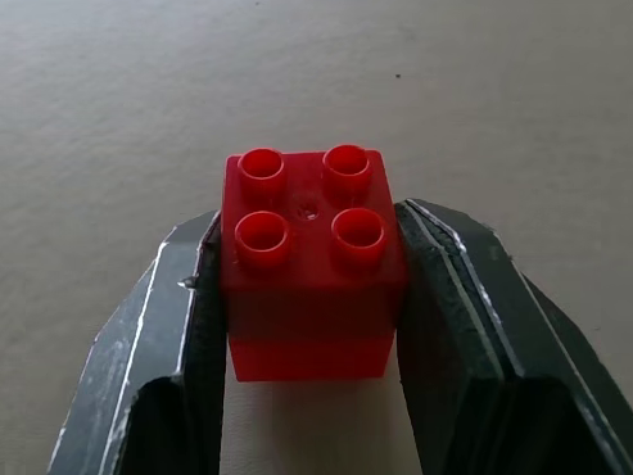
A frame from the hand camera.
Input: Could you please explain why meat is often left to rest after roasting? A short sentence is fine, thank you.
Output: Resting helps the meat keep its juices when it is cut.
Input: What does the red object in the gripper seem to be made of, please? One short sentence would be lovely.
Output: It seems to be made of plastic.
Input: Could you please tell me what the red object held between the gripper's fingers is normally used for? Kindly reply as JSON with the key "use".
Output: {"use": "building and construction play as a toy"}
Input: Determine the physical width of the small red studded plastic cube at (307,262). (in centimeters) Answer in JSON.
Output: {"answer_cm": 2.9}
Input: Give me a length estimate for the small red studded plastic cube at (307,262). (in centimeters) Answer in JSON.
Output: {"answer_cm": 4.3}
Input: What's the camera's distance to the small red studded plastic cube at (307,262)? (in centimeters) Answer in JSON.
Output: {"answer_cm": 8.0}
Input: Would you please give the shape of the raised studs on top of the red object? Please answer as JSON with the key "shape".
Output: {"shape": "cylindrical"}
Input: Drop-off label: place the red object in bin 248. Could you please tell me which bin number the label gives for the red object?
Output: The label gives bin 248.
